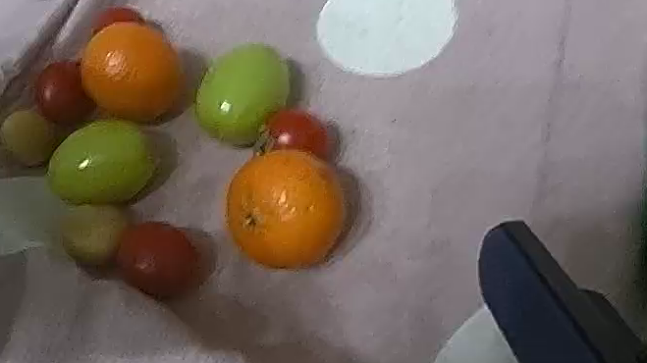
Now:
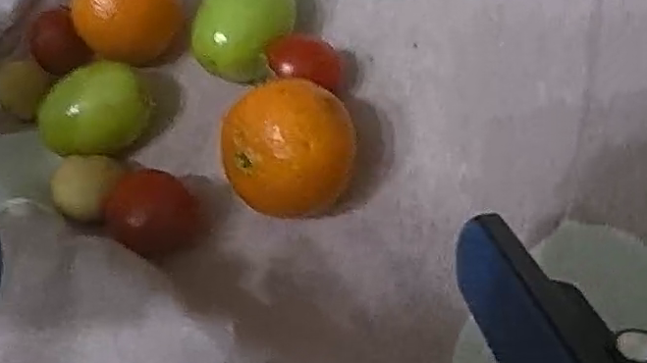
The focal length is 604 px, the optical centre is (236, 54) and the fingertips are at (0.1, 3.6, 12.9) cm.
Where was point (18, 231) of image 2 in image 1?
[36, 272]
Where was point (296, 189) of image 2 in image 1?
[295, 245]
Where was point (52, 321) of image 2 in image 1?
[70, 355]
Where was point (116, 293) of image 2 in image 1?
[129, 331]
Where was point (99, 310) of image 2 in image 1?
[114, 345]
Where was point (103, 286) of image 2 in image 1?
[117, 324]
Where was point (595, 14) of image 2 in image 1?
[551, 102]
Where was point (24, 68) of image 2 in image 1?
[29, 117]
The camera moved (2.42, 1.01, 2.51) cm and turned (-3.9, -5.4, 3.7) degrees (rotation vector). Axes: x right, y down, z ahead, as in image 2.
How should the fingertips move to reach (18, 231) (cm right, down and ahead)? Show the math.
In image 1: (36, 272)
Lens distortion: large, but it has little effect on this depth
With the camera's turn undone = (36, 272) rotated by (3.9, 5.4, -3.7) degrees = (113, 232)
Shift in x = 113 - 18 = 95 px
Pixels from centre = 113 - 236 = -123 px
Depth = (focal length * move right - pixels from centre * move ahead) / shift = (604 * 2.42 - (-123) * 2.51) / 95 = (1461.68 - (-308.73)) / 95 = 1770.41 / 95 = 18.6 cm
Right of the camera ~ -7.3 cm
Down from the camera ~ 5.9 cm
From the fingertips = (right, down, depth) - fingertips = (-7.3, 5.9, 18.6) - (0.1, 3.6, 12.9) = (-7.4, 2.3, 5.7) cm
Is that point where the fingertips would close? no
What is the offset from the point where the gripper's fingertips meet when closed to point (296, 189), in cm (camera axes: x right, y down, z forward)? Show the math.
In image 1: (295, 245)
Lens distortion: small
With the camera's turn undone = (295, 245) rotated by (3.9, 5.4, -3.7) degrees = (362, 197)
Shift in x = 362 - 296 = 66 px
Pixels from centre = 362 - 236 = 126 px
Depth = (focal length * move right - pixels from centre * move ahead) / shift = (604 * 2.42 - 126 * 2.51) / 66 = (1461.68 - 316.26) / 66 = 1145.42 / 66 = 17.4 cm
Right of the camera = (x - centre x) * depth / focal length = (296 - 236) * 17.4 / 604 = 1.7 cm
Down from the camera = (y - centre y) * depth / focal length = (189 - 54) * 17.4 / 604 = 3.9 cm
From the fingertips = (right, down, depth) - fingertips = (1.7, 3.9, 17.4) - (0.1, 3.6, 12.9) = (1.6, 0.3, 4.5) cm
Is that point where the fingertips would close? no
